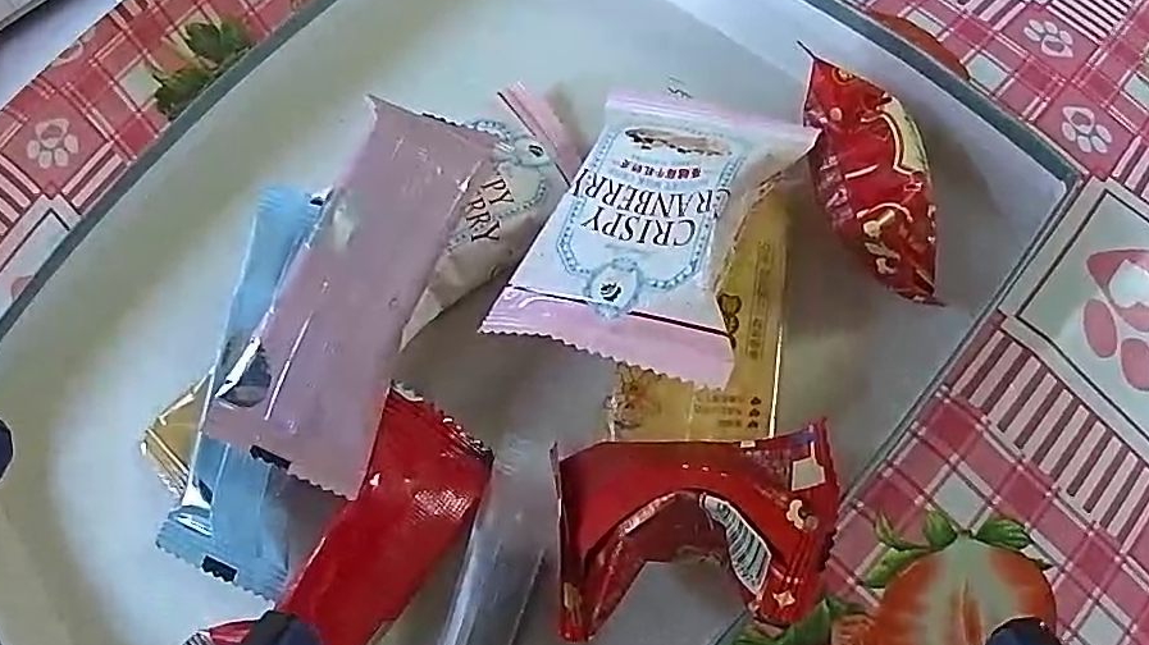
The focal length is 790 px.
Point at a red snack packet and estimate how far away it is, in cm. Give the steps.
Location: (756, 508)
Edge pixels: (561, 541), (836, 520)
Size in pixels = √((836 − 561)² + (541 − 520)²) = 276 px
Physical size ≈ 5.4 cm
Depth = focal length × physical size / size in pixels = 790 × 5.4 / 276 = 15.5 cm
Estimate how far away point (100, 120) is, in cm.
20.3
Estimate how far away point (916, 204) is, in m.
0.171
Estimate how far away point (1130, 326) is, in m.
0.194
